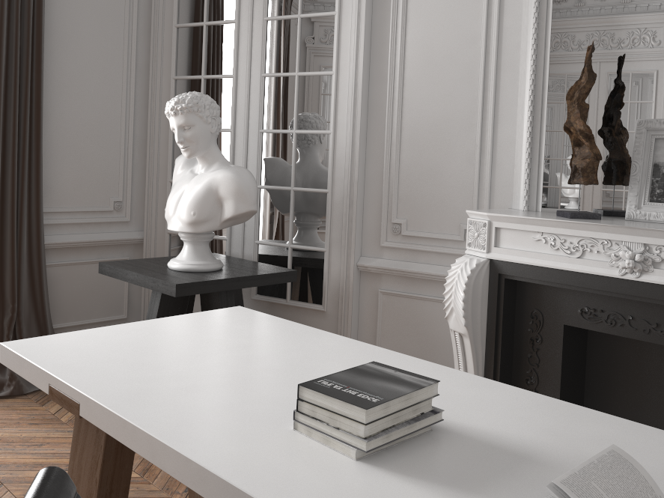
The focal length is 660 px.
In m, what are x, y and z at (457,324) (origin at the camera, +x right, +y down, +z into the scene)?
(0.55, 0.33, 2.96)

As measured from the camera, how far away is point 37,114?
376 centimetres

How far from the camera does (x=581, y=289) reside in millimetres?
2661

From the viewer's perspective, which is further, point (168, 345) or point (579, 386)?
point (579, 386)

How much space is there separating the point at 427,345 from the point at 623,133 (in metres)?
1.47

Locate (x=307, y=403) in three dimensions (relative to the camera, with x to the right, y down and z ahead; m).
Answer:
(-0.05, 0.32, 1.43)

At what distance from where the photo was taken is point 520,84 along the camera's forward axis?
3.20 metres

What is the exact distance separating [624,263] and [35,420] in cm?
281

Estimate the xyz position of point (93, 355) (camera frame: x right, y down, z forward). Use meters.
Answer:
(-0.68, 0.30, 1.93)

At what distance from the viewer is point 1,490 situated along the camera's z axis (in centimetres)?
268

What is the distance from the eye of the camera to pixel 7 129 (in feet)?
12.1

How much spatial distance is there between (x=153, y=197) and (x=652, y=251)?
9.97 feet

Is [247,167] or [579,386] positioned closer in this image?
[579,386]

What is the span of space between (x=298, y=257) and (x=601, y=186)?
1708 millimetres

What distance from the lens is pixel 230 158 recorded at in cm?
401

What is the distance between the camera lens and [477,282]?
9.54ft

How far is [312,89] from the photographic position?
3718 mm

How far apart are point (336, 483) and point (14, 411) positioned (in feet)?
9.10

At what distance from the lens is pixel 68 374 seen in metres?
1.76

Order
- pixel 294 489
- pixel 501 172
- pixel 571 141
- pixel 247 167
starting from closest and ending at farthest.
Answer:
1. pixel 294 489
2. pixel 571 141
3. pixel 501 172
4. pixel 247 167

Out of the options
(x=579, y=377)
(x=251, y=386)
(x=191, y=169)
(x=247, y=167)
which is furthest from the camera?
(x=247, y=167)

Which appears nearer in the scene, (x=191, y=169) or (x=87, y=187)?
(x=191, y=169)

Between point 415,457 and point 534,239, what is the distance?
1.63 m
